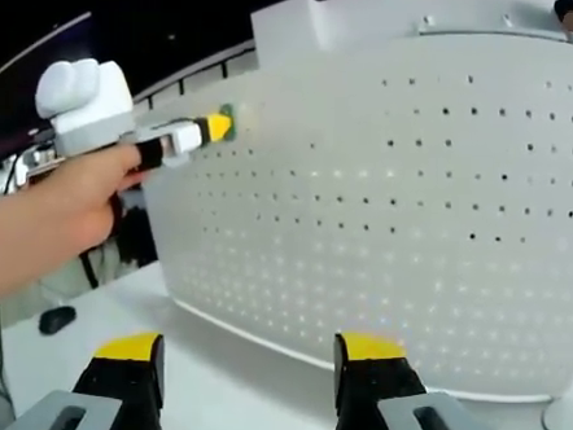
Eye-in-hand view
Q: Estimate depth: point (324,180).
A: Around 26.3 centimetres.
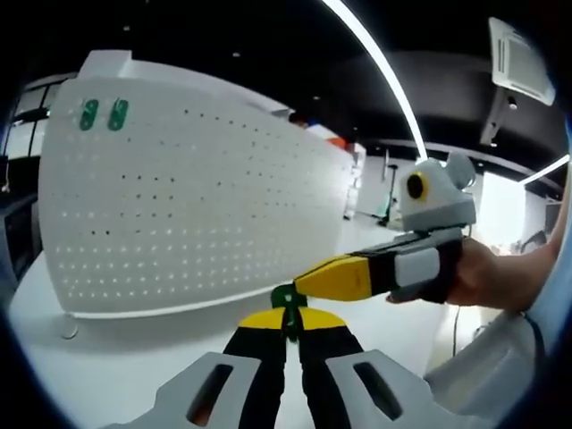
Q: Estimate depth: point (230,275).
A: Around 34.1 centimetres.
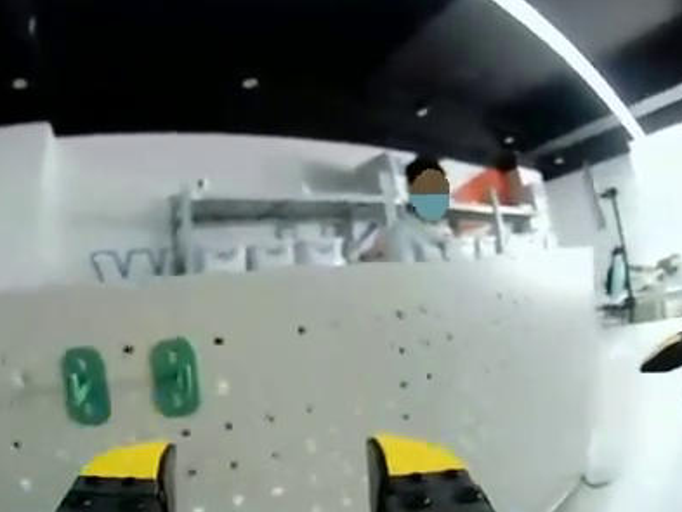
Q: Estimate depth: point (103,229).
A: Around 217.9 centimetres.
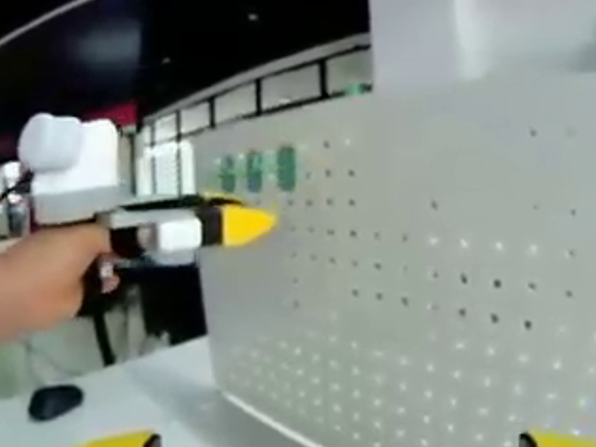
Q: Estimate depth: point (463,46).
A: Around 237.0 centimetres.
